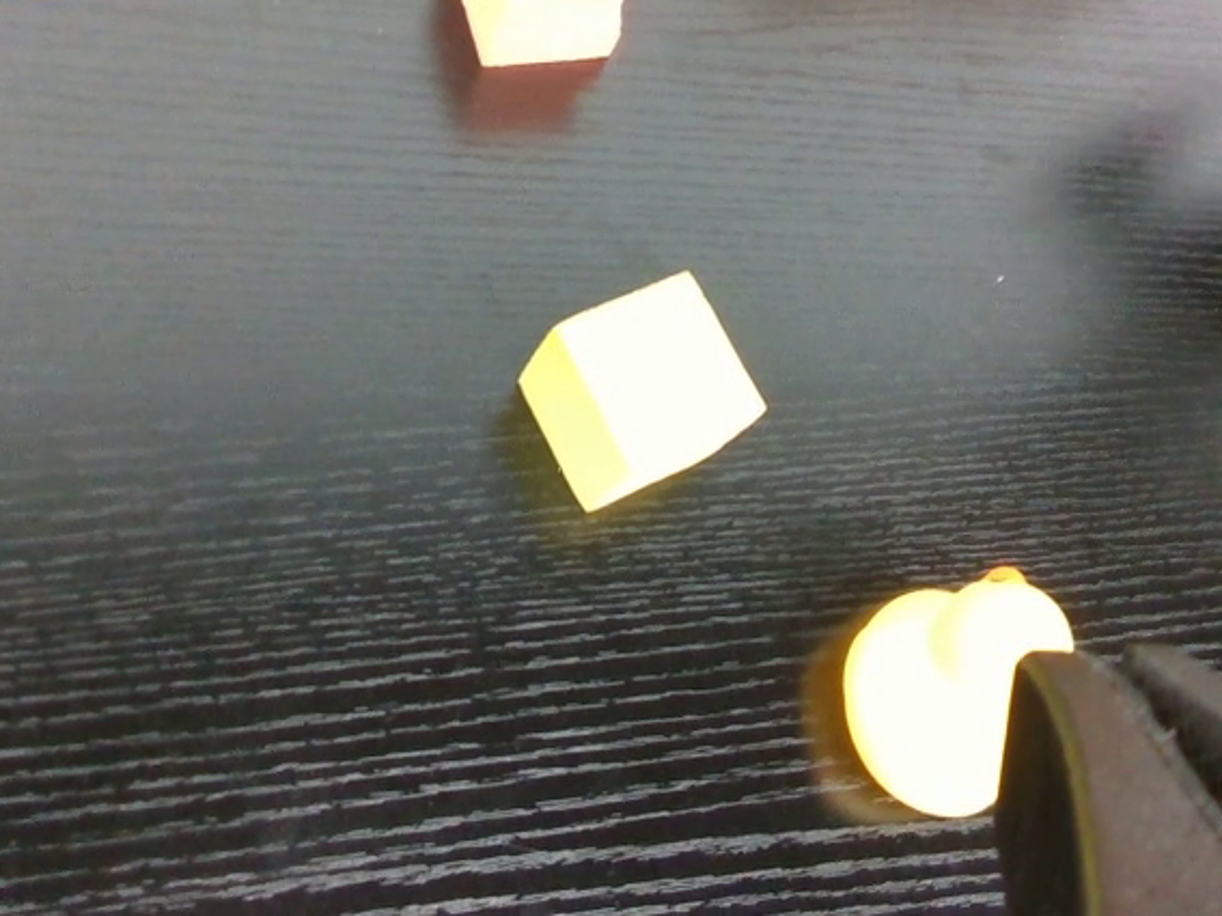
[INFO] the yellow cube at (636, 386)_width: 0.049 m
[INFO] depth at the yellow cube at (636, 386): 0.284 m
